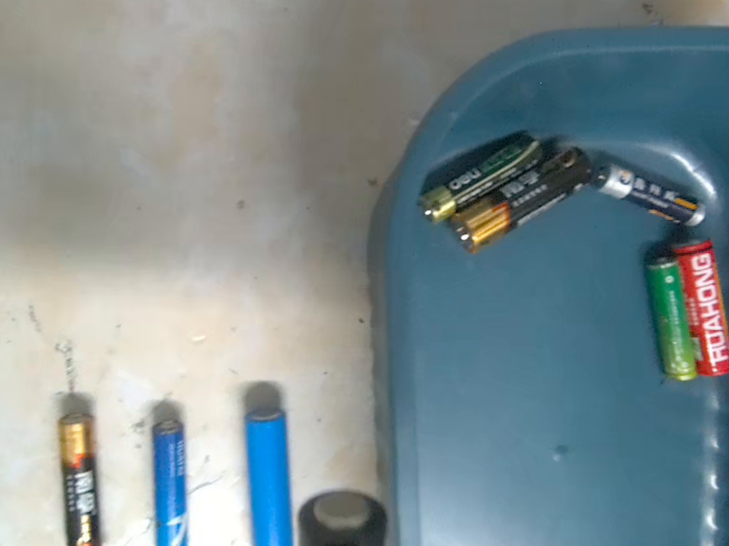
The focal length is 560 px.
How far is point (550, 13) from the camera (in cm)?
19.8
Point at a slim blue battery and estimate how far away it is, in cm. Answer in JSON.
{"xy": [170, 432], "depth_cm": 17.5}
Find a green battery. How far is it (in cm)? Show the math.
Pixel: (663, 278)
Edge pixels: (660, 260), (682, 380)
Apparent span = sqrt((682 - 660)^2 + (380 - 260)^2) = 122 px
Physical span: about 4.3 cm
Distance from the camera = focal length * physical span / apparent span = 560 * 4.3 / 122 = 19.7 cm
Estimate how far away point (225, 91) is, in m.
0.177
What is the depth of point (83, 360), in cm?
17.6
